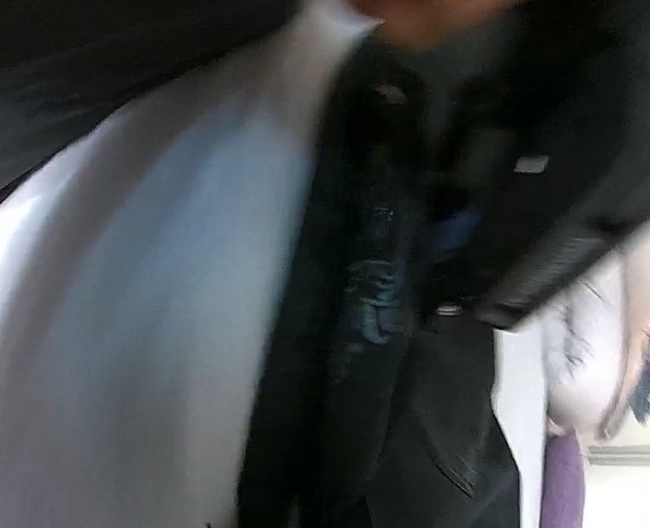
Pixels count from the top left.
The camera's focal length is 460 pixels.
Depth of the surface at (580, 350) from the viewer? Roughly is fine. 1.00 m
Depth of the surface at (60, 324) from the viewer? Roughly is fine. 0.09 m
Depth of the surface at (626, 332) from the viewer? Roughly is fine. 1.03 m
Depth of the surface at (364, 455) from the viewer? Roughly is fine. 0.12 m
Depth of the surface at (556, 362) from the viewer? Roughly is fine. 1.02 m
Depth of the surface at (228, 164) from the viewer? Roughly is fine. 0.14 m
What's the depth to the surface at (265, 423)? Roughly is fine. 0.12 m
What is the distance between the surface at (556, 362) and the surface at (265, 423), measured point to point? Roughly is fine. 1.09 m
